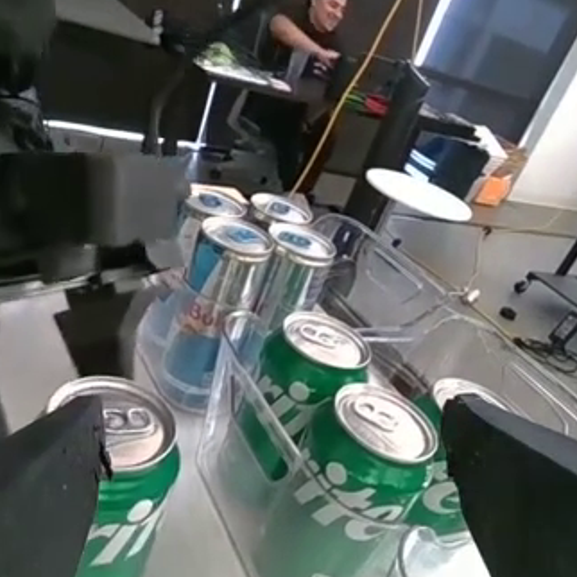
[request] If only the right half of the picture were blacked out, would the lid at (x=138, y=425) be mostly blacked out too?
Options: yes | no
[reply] no
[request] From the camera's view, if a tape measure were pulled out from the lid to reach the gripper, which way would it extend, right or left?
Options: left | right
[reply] right
